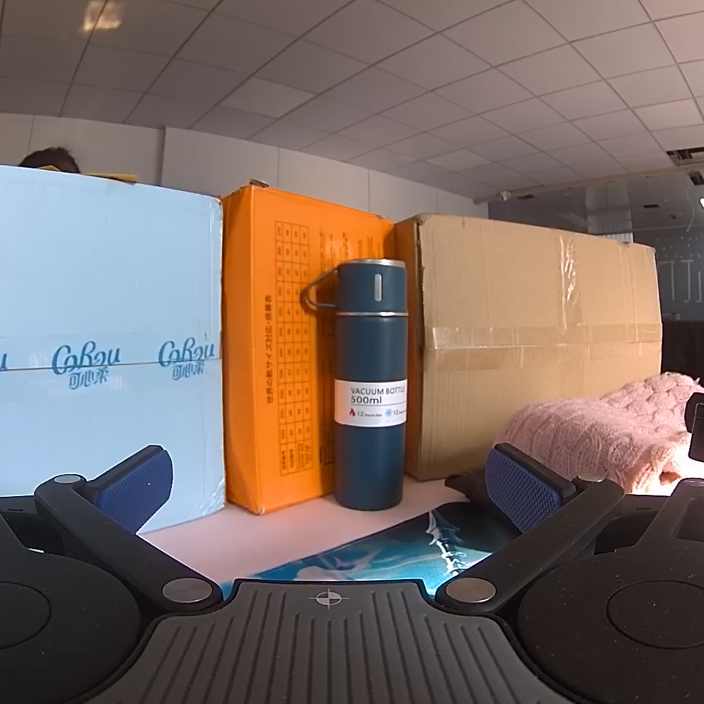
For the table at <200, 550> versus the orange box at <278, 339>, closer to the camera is the table.
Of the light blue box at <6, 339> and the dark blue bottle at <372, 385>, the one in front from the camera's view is the light blue box.
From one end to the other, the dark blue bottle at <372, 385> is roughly 22.5 centimetres.
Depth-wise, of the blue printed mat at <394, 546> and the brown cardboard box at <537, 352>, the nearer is the blue printed mat.
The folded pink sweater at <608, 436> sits 26.5 centimetres from the camera.
